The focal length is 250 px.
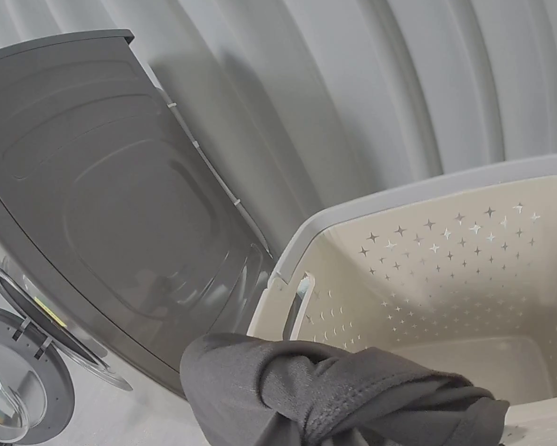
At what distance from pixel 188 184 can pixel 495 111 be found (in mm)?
685

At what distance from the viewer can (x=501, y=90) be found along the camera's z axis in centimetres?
40.5

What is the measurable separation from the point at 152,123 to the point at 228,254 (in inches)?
11.67

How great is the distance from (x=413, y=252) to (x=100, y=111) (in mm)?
537

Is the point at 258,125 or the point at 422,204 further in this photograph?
the point at 258,125

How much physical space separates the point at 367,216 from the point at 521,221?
211mm

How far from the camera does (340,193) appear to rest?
2.141ft

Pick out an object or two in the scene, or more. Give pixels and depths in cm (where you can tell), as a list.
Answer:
- laundry basket (455,266): 30.5 cm
- garment (378,399)

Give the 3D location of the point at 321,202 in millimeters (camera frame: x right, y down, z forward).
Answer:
(115, -57, 660)

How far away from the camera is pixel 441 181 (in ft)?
0.865

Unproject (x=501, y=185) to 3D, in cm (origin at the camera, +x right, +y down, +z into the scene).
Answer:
(26.3, -5.8, 22.7)

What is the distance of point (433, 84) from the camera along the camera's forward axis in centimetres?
46.8

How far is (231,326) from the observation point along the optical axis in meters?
0.432

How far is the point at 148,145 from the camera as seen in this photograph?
413 millimetres

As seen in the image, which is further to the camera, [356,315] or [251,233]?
[251,233]

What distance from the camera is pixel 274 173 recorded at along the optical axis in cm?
71.4

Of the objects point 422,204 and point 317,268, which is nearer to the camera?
point 422,204

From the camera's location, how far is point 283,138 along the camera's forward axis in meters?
0.614
